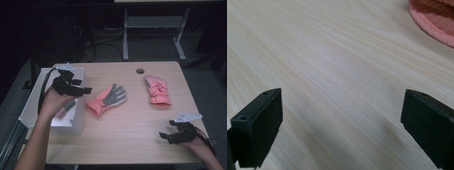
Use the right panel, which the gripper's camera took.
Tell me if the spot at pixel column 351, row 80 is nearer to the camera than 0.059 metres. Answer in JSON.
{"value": false}

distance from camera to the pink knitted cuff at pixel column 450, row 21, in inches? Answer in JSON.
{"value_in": 6.1}

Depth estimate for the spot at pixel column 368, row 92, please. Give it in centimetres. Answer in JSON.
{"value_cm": 13.4}

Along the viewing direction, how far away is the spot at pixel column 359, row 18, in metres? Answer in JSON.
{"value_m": 0.180}

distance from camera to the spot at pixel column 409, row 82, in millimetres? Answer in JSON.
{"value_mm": 137}

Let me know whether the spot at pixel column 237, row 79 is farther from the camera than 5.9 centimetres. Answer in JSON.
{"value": true}

